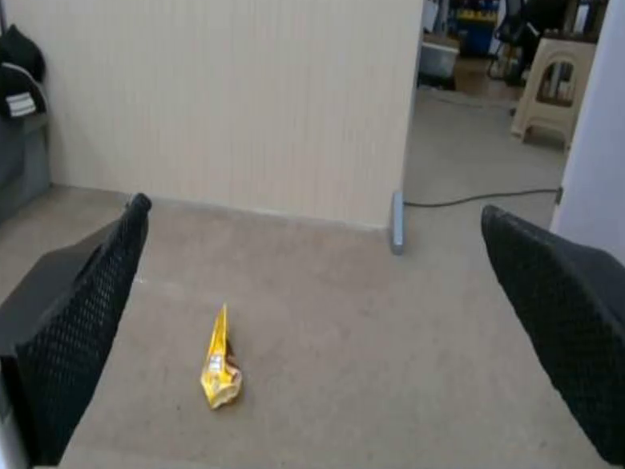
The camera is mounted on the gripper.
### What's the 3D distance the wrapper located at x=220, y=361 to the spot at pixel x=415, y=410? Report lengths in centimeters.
35.8 centimeters

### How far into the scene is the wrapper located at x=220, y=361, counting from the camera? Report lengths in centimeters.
72.1 centimeters

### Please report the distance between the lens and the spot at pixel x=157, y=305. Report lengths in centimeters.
87.0 centimeters

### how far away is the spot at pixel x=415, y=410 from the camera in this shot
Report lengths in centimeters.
72.1 centimeters

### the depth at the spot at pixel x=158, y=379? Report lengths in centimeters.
70.6 centimeters

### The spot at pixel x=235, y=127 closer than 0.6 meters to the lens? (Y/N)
N

